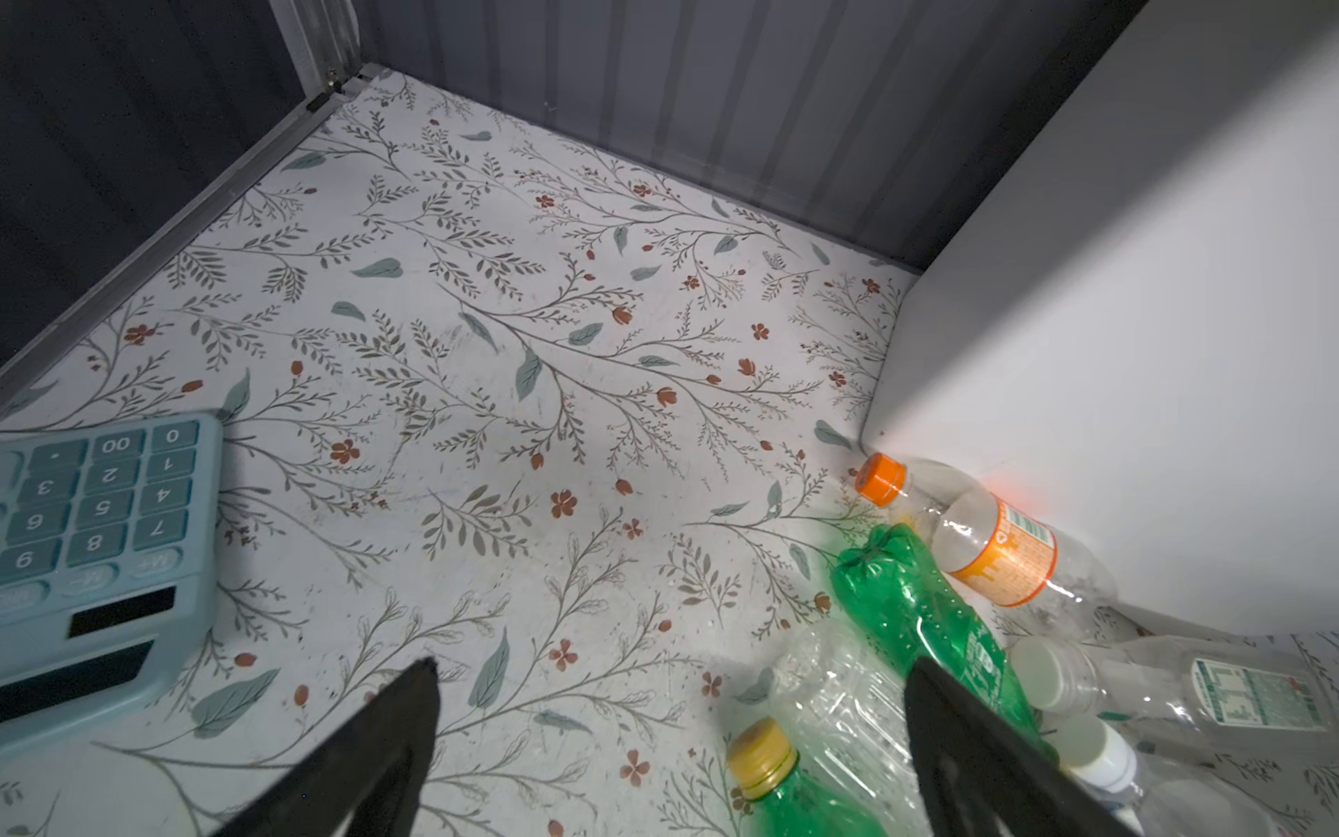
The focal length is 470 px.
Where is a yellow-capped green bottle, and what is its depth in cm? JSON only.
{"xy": [797, 806], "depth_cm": 20.8}
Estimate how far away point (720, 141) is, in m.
0.464
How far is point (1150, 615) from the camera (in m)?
0.334
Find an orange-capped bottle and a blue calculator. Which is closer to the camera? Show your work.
Orange-capped bottle: at (1015, 559), depth ≈ 28.2 cm
Blue calculator: at (123, 643), depth ≈ 19.0 cm
Comparison: 19.0 < 28.2
Closer to the camera: blue calculator
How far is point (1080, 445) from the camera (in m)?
0.262
